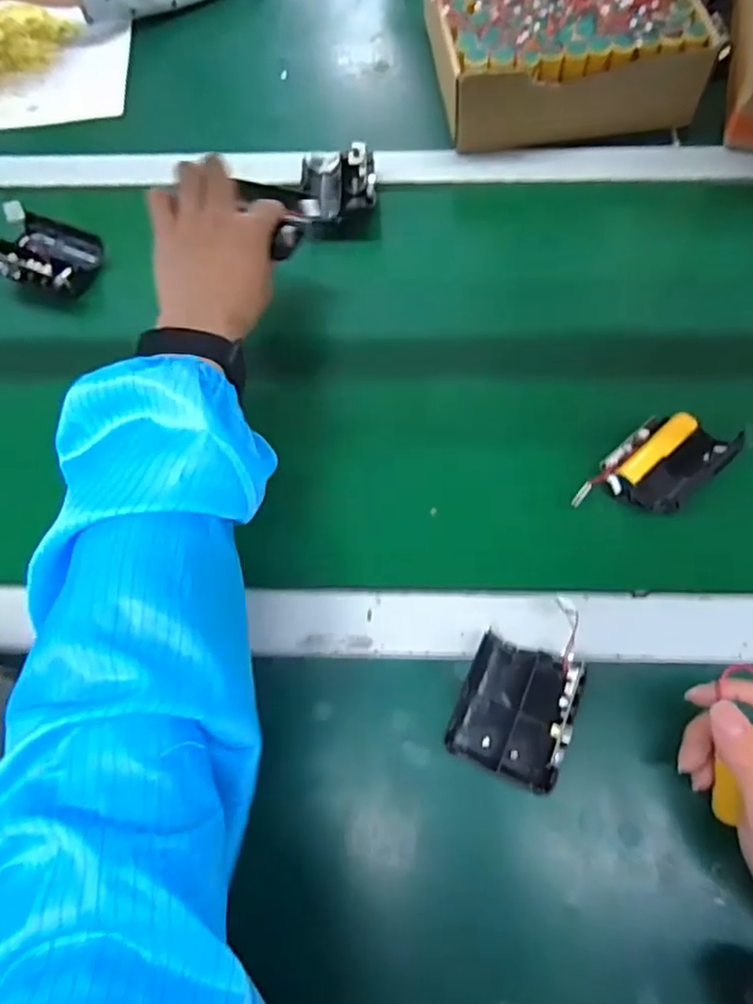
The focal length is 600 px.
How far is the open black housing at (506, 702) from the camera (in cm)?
36.8
